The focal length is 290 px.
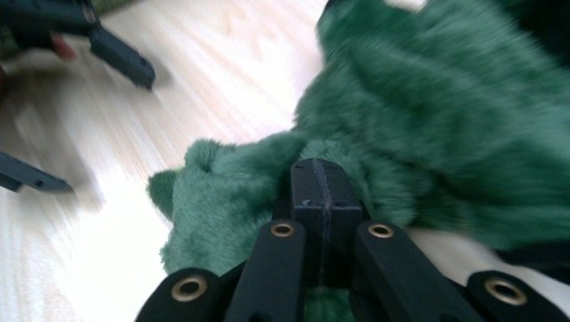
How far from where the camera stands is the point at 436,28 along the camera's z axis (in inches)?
4.89

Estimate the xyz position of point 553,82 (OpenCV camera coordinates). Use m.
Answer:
(0.101, -0.030, 0.110)

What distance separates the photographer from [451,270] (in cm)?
12.8

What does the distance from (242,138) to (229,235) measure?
93mm

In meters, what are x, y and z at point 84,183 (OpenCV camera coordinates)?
(-0.117, 0.013, 0.169)

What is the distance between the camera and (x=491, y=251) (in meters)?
0.129

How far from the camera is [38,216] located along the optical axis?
161 mm

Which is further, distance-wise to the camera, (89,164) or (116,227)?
(89,164)

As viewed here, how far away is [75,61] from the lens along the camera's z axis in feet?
0.731

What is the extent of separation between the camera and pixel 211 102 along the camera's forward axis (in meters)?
0.188

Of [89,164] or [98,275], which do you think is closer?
[98,275]

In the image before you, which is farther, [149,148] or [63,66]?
[63,66]

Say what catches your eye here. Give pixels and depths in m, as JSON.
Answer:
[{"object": "furry green plush toy", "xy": [430, 134], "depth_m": 0.107}]

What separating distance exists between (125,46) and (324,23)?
0.124 m

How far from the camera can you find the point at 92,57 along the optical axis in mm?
223

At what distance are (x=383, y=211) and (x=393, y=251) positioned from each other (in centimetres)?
3.6

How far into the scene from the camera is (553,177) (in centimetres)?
8.9

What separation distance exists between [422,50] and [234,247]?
108mm
